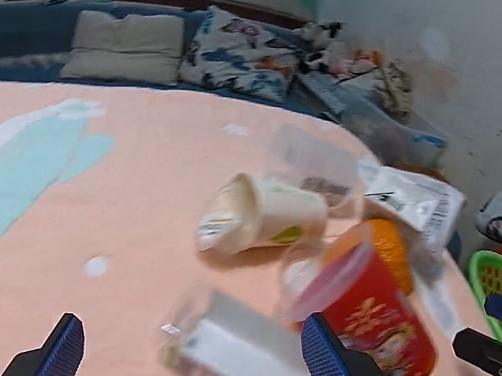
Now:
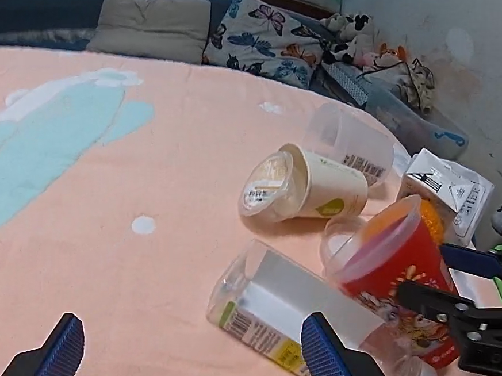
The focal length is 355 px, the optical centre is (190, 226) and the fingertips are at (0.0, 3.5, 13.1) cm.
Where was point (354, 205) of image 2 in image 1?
[313, 230]
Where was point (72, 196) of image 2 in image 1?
[30, 238]
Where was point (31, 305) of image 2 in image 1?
out of view
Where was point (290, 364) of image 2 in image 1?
out of view
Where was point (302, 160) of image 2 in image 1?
[255, 190]
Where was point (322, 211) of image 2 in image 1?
[279, 240]
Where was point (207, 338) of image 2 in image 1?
out of view
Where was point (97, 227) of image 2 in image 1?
[52, 269]
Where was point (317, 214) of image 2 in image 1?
[273, 243]
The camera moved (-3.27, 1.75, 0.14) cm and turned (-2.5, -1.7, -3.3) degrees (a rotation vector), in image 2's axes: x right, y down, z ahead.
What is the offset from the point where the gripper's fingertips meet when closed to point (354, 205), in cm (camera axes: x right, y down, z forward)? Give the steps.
In image 1: (313, 230)
Lens distortion: too large to triangulate
Depth by eye ~ 31.8 cm
Right of the camera ~ 15.9 cm
Down from the camera ~ -2.0 cm
Offset = (right, down, depth) - fingertips = (15.9, -2.0, 31.8) - (0.0, 3.5, 13.1) = (15.9, -5.5, 18.7) cm
Between the fingers? no
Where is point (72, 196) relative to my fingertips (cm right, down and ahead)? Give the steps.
In image 1: (30, 238)
Lens distortion: too large to triangulate
Depth by eye ~ 30.4 cm
Right of the camera ~ -10.5 cm
Down from the camera ~ -2.7 cm
Offset = (right, down, depth) - fingertips = (-10.5, -2.7, 30.4) - (0.0, 3.5, 13.1) = (-10.5, -6.2, 17.3) cm
Between the fingers? no
